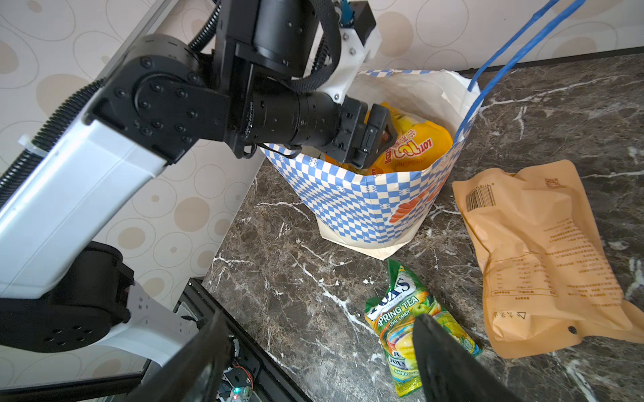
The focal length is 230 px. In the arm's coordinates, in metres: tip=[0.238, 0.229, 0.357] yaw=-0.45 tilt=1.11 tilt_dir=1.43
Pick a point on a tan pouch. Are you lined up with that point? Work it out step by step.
Tan pouch: at (532, 251)
Going straight down, the gripper lands at: (437, 340)
Gap right in the picture ≈ 0.146 m
Gap up in the picture ≈ 0.089 m
Picture right, in the arm's axes = (cos(yaw), sin(yaw)) = (cos(-0.45), sin(-0.45)) = (0.900, -0.435)
Picture up, in the arm's axes = (-sin(yaw), cos(yaw)) = (0.435, 0.900)
Move = gap right × picture right + gap up × picture up = 0.146 × (0.900, -0.435) + 0.089 × (0.435, 0.900) = (0.170, 0.017) m
Target = tip + move = (0.238, 0.229) + (0.170, 0.017) = (0.408, 0.246) m
Distance to move = √(0.170² + 0.017²) = 0.171 m
Lined up (within 0.02 m)? 0.171 ≥ 0.02, so no
